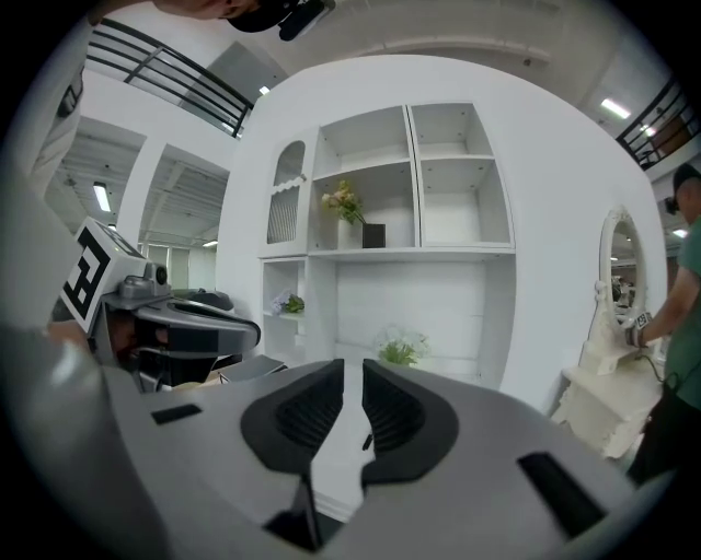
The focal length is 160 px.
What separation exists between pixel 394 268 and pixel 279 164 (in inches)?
31.04

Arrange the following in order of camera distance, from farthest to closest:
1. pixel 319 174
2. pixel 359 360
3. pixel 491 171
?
pixel 359 360 > pixel 319 174 > pixel 491 171

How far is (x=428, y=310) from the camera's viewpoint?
2.247 feet

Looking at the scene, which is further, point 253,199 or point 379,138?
point 253,199

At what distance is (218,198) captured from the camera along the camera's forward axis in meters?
2.093

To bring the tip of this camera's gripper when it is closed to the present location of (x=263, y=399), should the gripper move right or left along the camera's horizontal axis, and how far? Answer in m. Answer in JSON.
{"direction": "left", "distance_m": 0.024}

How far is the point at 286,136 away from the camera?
1.062 m

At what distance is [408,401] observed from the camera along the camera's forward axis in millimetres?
63

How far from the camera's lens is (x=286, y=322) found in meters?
0.871

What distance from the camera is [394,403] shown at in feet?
0.236

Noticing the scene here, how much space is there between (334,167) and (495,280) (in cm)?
91.2

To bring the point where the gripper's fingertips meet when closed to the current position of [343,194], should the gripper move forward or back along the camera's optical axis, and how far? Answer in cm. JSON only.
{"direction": "forward", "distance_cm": 48.2}

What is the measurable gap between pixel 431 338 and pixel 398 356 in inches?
12.87

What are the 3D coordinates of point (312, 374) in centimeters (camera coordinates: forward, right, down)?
(8.2, -2.2, 5.2)

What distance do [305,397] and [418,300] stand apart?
715 mm

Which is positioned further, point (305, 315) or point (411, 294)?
point (411, 294)

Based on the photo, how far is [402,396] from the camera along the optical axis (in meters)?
0.067

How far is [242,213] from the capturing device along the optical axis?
1.243 m

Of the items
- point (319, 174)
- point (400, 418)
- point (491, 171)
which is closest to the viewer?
point (400, 418)

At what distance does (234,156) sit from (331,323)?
2235 millimetres

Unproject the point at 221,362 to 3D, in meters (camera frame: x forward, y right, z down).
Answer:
(0.881, -0.892, 0.560)

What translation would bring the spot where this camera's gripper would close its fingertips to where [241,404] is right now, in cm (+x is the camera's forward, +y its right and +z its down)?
(-6.7, -2.9, -1.3)

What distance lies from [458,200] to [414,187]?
12.47 inches

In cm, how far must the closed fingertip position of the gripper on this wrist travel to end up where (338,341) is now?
79.6

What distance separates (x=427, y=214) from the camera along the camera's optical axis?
0.681 meters

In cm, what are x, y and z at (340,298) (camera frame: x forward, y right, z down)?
(85.4, -6.7, 9.2)

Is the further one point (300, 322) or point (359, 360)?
point (300, 322)
